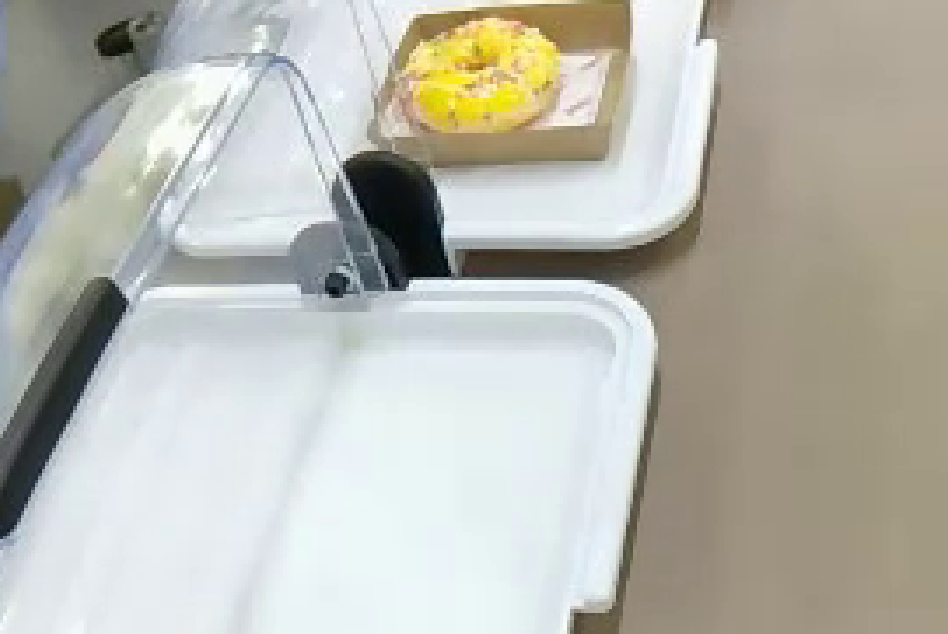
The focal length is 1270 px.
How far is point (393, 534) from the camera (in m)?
0.536
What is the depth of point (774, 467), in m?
0.564
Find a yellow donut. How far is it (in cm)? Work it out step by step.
Position in the image: (484, 75)
Endpoints: (404, 75), (557, 75)
Size in the image = 557 - 404 = 153 px
Real size ≈ 9.3 cm
Depth = focal length × real size / size in the image = 1270 × 9.3 / 153 = 77.2 cm
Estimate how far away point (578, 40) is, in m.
0.781
